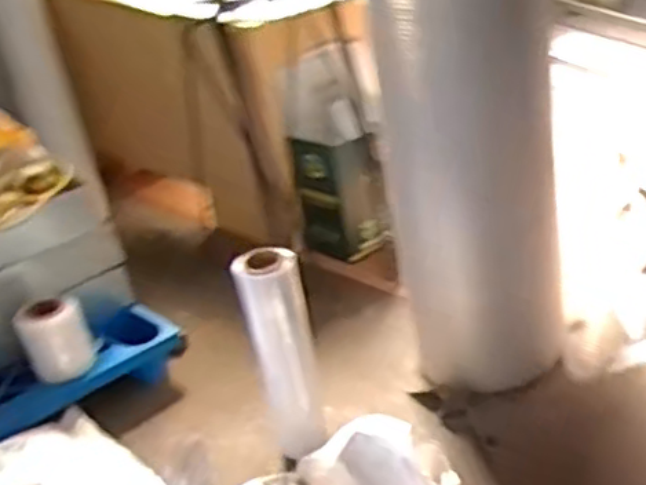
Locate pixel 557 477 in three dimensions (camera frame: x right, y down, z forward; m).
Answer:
(0.535, 0.542, 1.808)

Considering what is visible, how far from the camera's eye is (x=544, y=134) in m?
1.830

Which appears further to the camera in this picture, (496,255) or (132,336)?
(132,336)

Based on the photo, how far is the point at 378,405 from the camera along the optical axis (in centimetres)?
206.0

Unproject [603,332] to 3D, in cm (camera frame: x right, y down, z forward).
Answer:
(74.5, 24.1, 207.2)

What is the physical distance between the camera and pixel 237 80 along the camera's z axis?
2452 mm

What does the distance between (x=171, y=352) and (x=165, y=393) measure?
108 mm

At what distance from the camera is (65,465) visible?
1852 millimetres

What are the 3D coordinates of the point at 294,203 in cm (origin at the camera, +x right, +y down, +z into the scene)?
(-6.2, -12.0, 259.2)

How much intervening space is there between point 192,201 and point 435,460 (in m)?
1.346

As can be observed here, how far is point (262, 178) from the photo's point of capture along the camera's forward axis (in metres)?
2.529

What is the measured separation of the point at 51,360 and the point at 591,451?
1.245 meters

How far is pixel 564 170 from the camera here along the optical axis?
2848 millimetres

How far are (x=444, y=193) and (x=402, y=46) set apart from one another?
365 mm

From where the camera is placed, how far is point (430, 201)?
1917 mm

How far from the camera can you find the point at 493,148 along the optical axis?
1843 mm

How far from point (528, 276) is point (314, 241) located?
88.1 cm

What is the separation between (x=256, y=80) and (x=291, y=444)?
3.446 feet

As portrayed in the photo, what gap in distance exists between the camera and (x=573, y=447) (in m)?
1.846
